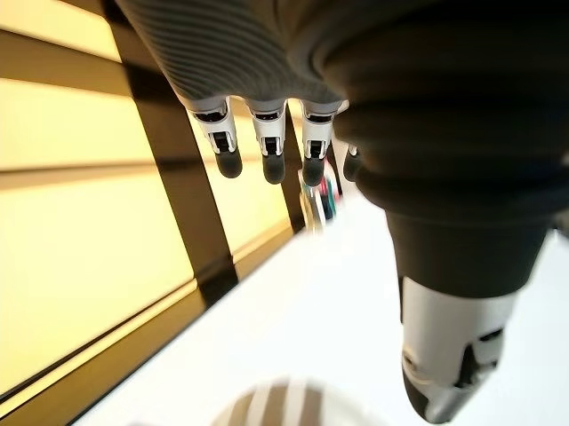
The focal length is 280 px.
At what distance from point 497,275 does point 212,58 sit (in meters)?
0.090

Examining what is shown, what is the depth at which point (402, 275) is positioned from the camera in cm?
7.5

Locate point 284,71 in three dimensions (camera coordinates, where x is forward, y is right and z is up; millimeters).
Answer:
(80, -2, 45)

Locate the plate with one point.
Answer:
[283, 404]

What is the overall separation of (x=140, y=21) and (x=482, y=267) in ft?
0.329

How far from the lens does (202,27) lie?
2.67 inches

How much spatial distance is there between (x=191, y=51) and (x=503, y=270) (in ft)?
0.309

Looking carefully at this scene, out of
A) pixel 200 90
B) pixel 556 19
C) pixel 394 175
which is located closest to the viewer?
pixel 556 19

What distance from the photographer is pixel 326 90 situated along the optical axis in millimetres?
94

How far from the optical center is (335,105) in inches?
5.20

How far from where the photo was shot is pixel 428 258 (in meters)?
0.066

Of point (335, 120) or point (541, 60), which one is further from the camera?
point (335, 120)

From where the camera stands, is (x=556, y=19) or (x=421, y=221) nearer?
(x=556, y=19)

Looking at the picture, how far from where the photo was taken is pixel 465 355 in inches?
2.81

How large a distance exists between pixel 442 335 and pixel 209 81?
9.9 cm

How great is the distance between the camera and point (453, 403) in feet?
0.263

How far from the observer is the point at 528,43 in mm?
42

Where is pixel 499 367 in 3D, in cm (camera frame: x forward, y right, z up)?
(34.1, 25.5, -17.1)
